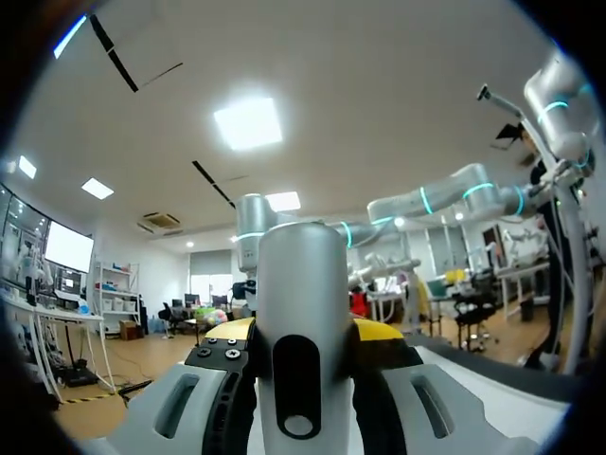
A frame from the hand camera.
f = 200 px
**Question:** what depth is pixel x=451, y=166 at
(1) 120cm
(2) 180cm
(3) 402cm
(4) 269cm
**Answer:** 4

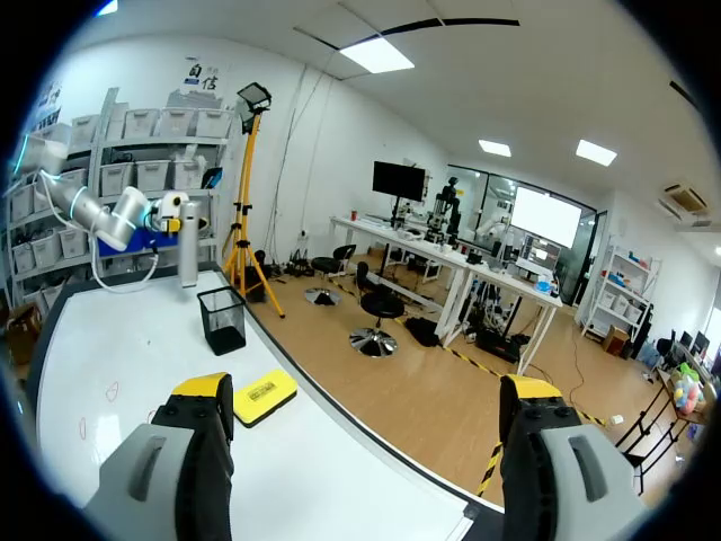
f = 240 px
**Question:** what depth is the eraser at x=260, y=397 at
(1) 28cm
(2) 49cm
**Answer:** 1

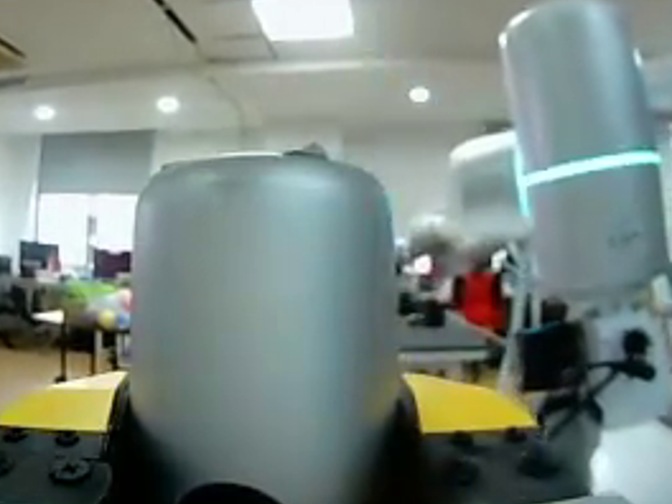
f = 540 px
**Question:** what depth is pixel x=87, y=166 at
(1) 563cm
(2) 361cm
**Answer:** 1

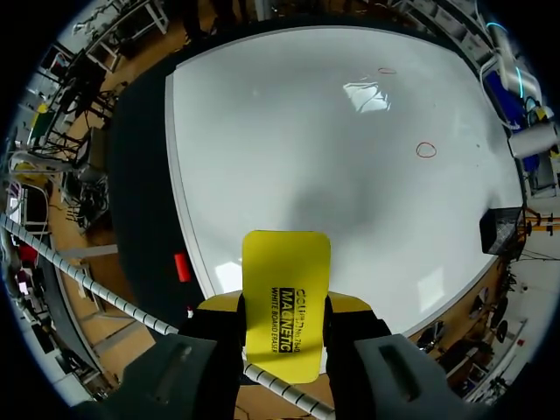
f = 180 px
**Question:** what depth is the yellow eraser at x=286, y=281 at
(1) 25cm
(2) 9cm
(3) 15cm
**Answer:** 2

